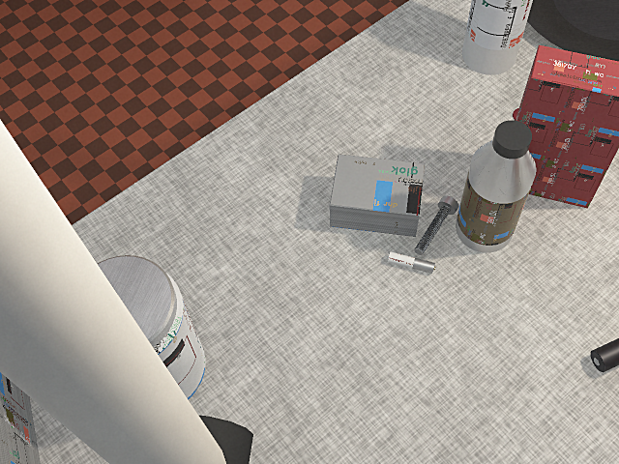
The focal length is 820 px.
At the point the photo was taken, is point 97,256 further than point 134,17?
No

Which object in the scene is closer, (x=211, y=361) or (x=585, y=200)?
(x=211, y=361)

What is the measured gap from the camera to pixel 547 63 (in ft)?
2.239

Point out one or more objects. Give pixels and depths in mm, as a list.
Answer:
- box [376, 195]: 773 mm
- bolt [445, 210]: 796 mm
- battery [411, 262]: 774 mm
- bottle [496, 188]: 693 mm

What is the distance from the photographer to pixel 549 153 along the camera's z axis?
0.752 m

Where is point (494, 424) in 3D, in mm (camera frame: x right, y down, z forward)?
(160, 167, 706)

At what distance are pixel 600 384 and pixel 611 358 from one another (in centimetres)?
2.7

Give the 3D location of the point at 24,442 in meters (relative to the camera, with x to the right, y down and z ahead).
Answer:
(-0.235, 0.173, 0.674)

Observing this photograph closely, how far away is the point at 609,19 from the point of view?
92.2cm

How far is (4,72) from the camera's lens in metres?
1.904

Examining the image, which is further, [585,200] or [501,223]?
[585,200]

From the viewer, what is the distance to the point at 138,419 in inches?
13.02

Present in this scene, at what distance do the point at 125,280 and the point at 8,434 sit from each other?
154mm

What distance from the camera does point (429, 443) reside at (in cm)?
70.0

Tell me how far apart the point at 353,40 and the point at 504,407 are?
443 mm

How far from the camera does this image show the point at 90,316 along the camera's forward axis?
10.34 inches

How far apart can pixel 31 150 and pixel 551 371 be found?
138.2 centimetres

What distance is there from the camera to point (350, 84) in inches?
35.19
